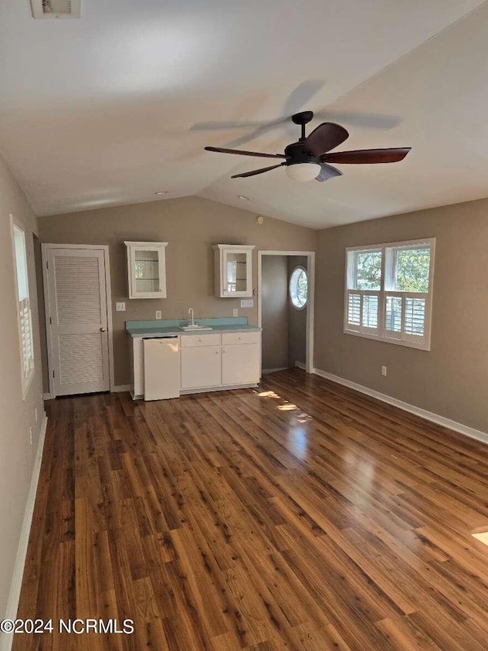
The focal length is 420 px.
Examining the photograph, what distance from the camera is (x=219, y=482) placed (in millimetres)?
3353

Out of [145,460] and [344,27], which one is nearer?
[344,27]

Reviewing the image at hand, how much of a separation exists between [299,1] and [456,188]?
2.93 metres

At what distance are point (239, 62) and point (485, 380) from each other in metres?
3.66

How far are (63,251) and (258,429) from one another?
3.42 metres

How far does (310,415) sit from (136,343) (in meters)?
2.37

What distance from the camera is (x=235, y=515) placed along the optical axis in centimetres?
289

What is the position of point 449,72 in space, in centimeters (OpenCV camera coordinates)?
(110, -135, 225)

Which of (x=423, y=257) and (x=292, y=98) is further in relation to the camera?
(x=423, y=257)

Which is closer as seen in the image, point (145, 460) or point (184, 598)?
point (184, 598)

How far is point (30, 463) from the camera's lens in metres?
3.22

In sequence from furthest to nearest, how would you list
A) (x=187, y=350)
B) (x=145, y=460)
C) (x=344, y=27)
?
(x=187, y=350) → (x=145, y=460) → (x=344, y=27)

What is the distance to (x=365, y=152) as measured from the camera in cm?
264

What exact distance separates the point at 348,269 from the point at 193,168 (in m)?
2.90

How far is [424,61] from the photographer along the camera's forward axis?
220 centimetres

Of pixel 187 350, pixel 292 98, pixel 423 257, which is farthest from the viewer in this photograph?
pixel 187 350

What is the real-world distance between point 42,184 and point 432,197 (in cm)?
370

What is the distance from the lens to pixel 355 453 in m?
3.88

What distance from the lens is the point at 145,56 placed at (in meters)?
1.71

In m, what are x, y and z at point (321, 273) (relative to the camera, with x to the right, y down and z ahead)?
(1.26, -0.84, 6.84)

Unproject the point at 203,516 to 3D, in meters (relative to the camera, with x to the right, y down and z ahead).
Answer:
(-0.28, 1.31, 2.88)

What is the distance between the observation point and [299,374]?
711 cm

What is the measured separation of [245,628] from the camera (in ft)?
6.42
